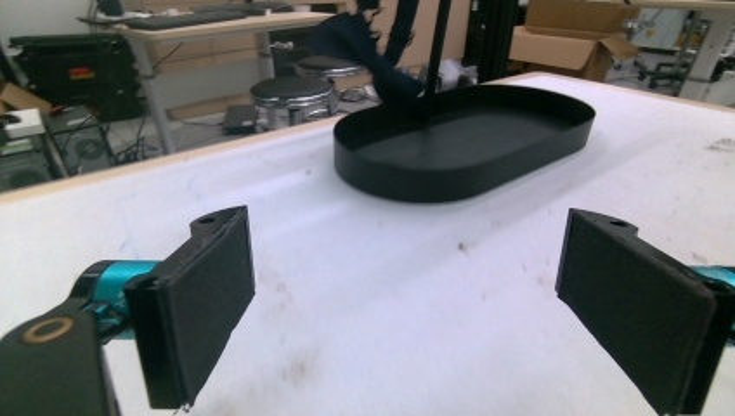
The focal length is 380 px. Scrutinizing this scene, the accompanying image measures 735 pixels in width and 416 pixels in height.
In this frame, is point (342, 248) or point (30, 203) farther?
point (30, 203)

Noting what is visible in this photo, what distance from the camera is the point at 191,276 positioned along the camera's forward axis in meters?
0.069

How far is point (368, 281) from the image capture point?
0.713 ft

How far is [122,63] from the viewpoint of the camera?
7.337 ft

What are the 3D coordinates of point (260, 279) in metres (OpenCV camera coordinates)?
(-0.062, 0.042, 0.218)

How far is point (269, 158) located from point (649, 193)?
1.079 ft

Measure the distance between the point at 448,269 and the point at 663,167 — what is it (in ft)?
0.865

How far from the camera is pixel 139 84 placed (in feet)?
7.655

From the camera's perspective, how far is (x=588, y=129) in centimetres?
36.6

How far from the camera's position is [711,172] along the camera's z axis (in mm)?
334

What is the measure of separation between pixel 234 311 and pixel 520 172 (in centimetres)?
28.8

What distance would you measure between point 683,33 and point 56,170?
4.599 m

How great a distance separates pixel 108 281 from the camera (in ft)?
0.236

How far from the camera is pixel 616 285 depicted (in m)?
0.081

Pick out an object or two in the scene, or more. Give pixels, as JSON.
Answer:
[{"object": "tray", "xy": [468, 160]}]

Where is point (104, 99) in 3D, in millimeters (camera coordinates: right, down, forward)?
(-1596, -659, 2266)

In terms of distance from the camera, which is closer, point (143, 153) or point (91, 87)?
point (143, 153)

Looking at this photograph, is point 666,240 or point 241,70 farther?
point 241,70
